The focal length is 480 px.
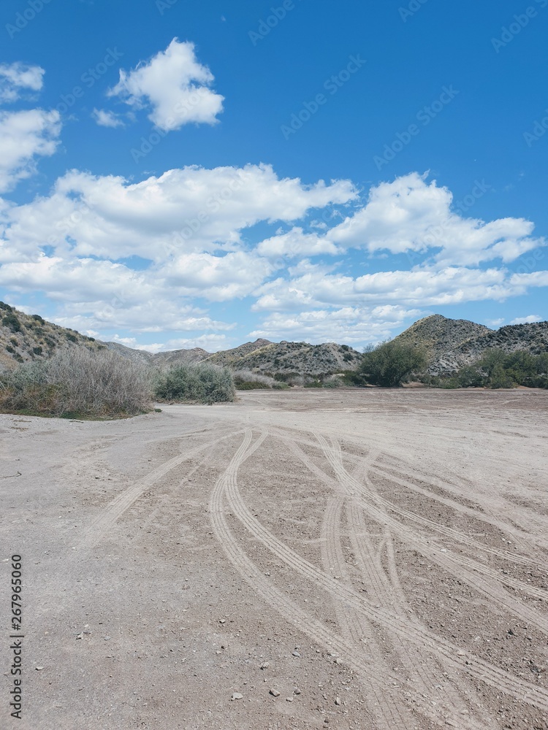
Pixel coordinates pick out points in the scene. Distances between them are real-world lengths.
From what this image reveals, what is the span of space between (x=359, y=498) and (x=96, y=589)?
4250 mm

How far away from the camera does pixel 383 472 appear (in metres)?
9.14

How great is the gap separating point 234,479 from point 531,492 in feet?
16.3

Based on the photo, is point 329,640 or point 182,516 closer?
point 329,640

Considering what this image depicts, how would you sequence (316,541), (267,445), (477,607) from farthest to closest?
(267,445) > (316,541) > (477,607)

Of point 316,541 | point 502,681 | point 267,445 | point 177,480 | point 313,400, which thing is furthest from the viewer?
point 313,400

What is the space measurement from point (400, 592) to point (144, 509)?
3.85 metres

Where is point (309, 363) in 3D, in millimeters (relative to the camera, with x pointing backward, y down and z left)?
(-71188, -271, -5249)

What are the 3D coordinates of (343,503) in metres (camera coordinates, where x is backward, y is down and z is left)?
(-7.32, 2.11, -1.06)

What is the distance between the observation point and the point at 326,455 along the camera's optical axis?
35.2 ft

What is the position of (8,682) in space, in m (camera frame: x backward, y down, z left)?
(-3.27, 2.16, 1.81)

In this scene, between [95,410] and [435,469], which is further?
[95,410]

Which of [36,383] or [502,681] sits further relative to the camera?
[36,383]

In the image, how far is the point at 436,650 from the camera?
12.3 feet

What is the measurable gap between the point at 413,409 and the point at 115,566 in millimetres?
17786

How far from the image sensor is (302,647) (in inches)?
148

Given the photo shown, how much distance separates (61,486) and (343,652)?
587 centimetres

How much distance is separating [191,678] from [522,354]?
45.2m

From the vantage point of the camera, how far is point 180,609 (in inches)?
168

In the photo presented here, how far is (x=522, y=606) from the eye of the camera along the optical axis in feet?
14.4

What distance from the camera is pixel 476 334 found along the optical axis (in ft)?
247

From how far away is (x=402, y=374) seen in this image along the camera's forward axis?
144 feet

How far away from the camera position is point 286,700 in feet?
10.5
